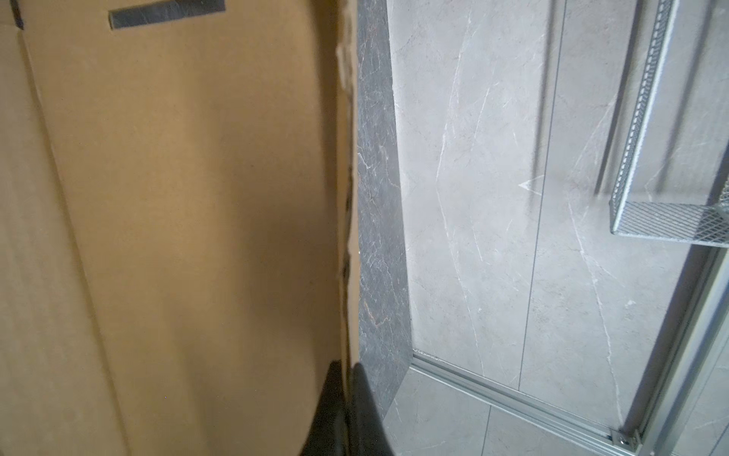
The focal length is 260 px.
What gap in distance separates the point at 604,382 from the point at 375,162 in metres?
0.54

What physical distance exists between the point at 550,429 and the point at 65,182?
771mm

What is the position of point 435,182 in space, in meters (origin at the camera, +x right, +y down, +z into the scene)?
(0.165, -0.083, 0.483)

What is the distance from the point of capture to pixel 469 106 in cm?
40.8

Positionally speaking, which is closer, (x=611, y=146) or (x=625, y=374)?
(x=611, y=146)

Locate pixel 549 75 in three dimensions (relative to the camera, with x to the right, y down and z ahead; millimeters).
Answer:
(270, -192, 343)

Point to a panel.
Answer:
[198, 198]

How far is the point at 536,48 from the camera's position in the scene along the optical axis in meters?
0.34

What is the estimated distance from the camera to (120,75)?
0.368ft

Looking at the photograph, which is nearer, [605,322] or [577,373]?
[605,322]

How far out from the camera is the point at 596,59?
315mm

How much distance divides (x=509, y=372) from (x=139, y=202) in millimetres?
686

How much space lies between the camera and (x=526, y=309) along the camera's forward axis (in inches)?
18.78

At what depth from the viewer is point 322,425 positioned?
64mm

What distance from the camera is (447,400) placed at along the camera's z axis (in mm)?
594

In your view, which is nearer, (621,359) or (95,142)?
(95,142)

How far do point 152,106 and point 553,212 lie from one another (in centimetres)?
49.5

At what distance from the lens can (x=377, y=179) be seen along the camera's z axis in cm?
41.5
